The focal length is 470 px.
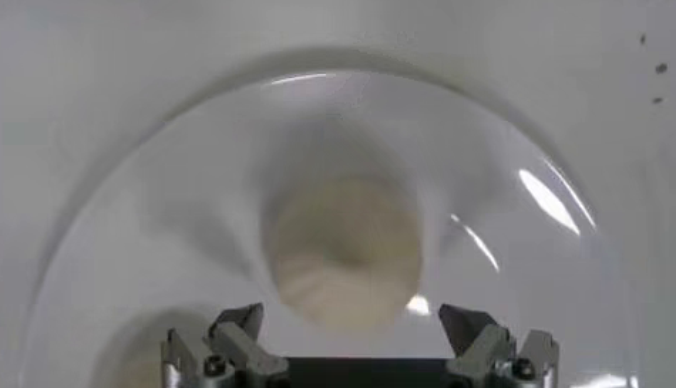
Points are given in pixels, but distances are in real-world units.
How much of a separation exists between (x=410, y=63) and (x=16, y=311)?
259 mm

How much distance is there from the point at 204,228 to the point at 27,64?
133 mm

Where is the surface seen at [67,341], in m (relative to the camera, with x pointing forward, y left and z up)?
(0.230, 0.135, -0.074)

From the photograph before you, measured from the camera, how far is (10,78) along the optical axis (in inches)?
10.01

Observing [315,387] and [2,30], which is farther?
[2,30]

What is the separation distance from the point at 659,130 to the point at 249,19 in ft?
0.858

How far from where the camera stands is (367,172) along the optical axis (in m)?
0.263

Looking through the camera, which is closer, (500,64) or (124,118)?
(124,118)

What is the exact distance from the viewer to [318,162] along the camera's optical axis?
25.8cm

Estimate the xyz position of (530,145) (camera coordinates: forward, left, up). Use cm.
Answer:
(25.9, -10.5, 2.6)

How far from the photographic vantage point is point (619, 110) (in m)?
0.297

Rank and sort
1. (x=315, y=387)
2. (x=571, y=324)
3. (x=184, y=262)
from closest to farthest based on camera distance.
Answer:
1. (x=315, y=387)
2. (x=184, y=262)
3. (x=571, y=324)

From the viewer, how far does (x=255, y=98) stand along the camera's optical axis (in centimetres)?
24.5

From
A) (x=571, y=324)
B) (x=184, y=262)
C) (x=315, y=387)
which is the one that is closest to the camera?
(x=315, y=387)

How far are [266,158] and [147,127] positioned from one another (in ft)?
0.232

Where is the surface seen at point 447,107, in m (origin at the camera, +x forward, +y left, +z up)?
(0.256, -0.059, 0.046)

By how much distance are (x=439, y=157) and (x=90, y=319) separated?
0.202 meters

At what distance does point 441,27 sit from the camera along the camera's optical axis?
286 millimetres

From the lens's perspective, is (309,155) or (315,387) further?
(309,155)

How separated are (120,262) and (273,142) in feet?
0.328

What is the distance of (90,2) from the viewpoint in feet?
0.859

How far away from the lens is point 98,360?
237mm

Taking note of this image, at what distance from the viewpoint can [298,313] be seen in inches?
10.15
